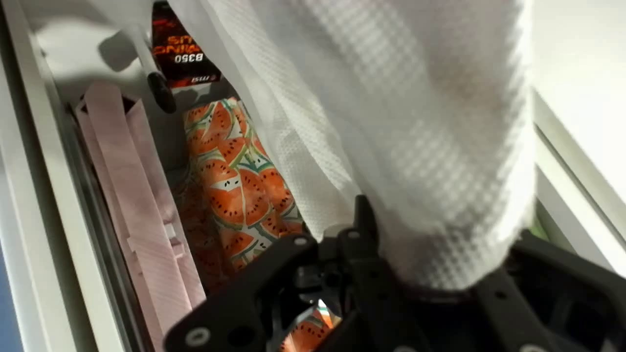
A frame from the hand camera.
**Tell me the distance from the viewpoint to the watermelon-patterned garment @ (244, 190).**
approximately 62 centimetres

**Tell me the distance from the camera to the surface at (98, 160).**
approximately 39 centimetres

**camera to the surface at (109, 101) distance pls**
approximately 42 centimetres

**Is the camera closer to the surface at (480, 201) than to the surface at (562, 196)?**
yes

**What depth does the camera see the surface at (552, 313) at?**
approximately 11 centimetres

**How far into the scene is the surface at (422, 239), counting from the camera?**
approximately 11 centimetres

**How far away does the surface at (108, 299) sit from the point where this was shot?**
approximately 32 centimetres

